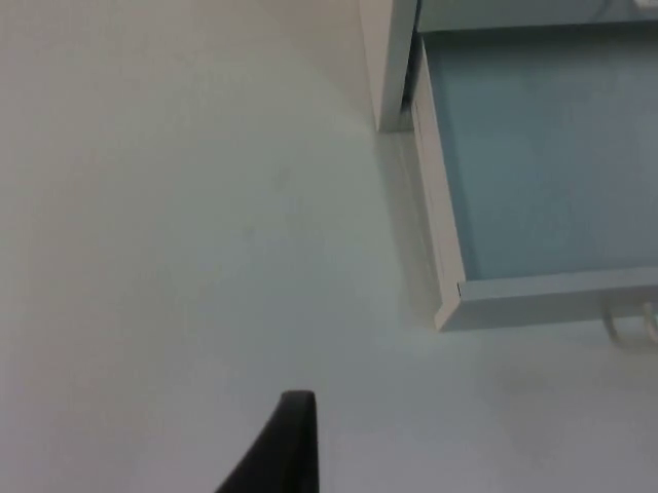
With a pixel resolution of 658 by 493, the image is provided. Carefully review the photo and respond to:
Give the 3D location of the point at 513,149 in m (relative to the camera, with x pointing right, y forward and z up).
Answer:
(0.132, 0.464, 0.080)

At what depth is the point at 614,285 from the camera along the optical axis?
13.70 inches

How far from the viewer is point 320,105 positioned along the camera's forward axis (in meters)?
0.49

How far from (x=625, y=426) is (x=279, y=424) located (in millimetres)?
347

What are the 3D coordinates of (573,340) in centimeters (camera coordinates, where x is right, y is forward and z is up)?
(15.5, 40.9, -5.3)

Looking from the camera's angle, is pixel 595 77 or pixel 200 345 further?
pixel 595 77

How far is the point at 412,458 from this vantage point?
37.4 centimetres

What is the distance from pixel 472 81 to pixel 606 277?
19.8 cm

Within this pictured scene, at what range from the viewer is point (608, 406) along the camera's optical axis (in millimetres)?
390

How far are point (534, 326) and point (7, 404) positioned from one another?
1.089 feet

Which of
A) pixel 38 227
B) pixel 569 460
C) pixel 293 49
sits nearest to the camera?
pixel 569 460

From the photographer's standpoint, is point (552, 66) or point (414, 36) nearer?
point (414, 36)

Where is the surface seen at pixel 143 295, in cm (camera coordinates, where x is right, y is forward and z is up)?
(-12.5, 41.9, -2.5)

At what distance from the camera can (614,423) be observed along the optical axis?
38.6 cm

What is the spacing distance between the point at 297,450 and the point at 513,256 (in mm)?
360

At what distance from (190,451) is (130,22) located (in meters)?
0.36

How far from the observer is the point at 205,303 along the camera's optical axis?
41.7 cm

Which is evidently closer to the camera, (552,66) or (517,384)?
(517,384)

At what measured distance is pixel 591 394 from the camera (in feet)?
1.29

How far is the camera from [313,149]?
47.4 centimetres

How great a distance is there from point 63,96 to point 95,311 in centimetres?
18.8

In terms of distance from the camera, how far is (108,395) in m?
0.39

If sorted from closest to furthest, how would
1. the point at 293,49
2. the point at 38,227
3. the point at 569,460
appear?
the point at 569,460, the point at 38,227, the point at 293,49
